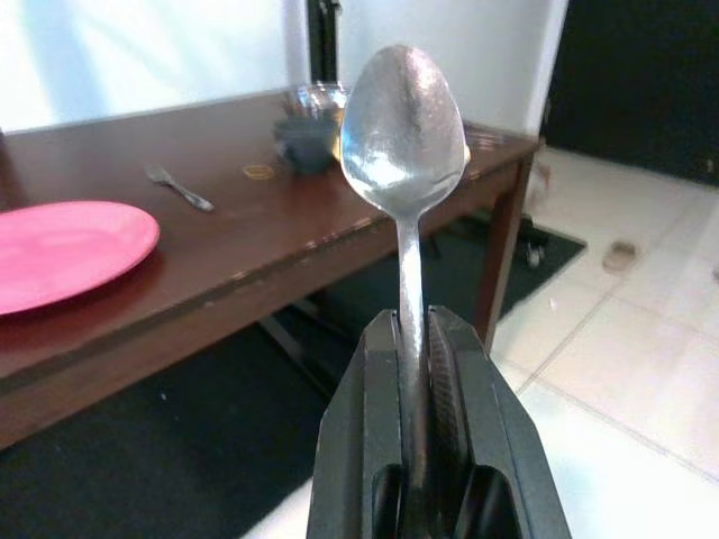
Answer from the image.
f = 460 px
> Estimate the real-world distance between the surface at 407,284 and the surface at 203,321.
approximately 33.4 cm
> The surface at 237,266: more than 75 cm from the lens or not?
no
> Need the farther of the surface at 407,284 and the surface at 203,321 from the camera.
the surface at 203,321
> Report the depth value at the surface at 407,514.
approximately 7.2 cm
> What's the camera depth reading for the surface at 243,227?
approximately 47.3 cm
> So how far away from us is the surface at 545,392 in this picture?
approximately 113.8 cm
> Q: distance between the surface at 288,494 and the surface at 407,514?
approximately 91.8 cm
